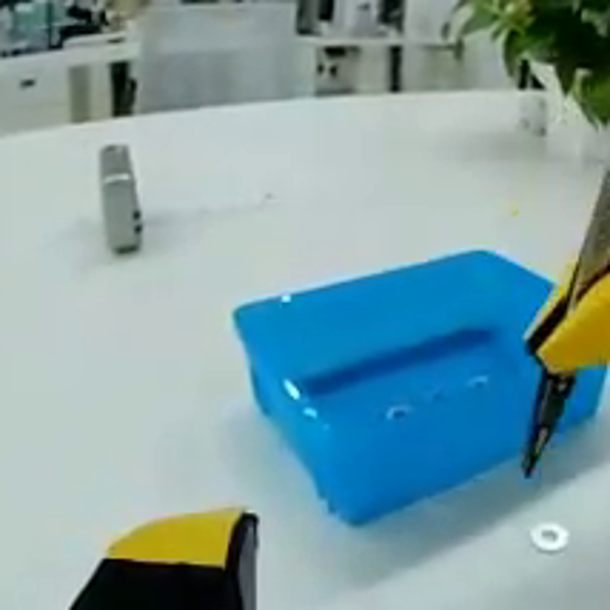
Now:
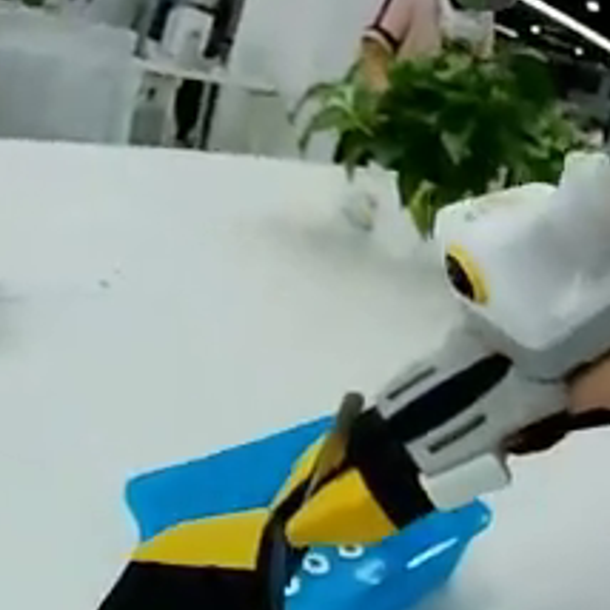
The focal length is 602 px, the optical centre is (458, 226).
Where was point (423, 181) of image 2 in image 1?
[578, 69]
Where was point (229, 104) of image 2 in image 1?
[411, 64]
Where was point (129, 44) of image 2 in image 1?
[291, 20]
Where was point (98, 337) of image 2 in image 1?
[257, 236]
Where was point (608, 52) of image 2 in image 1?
out of view
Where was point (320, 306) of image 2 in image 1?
[488, 195]
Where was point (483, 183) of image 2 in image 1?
out of view
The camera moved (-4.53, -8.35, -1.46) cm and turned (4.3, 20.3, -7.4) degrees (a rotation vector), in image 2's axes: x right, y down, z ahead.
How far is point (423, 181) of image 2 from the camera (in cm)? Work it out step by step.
Match in image 1: (578, 69)
Lens distortion: too large to triangulate
Depth ≈ 78.9 cm
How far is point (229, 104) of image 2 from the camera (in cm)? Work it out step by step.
Match in image 1: (411, 64)
Lens distortion: too large to triangulate
Depth ≈ 333.4 cm
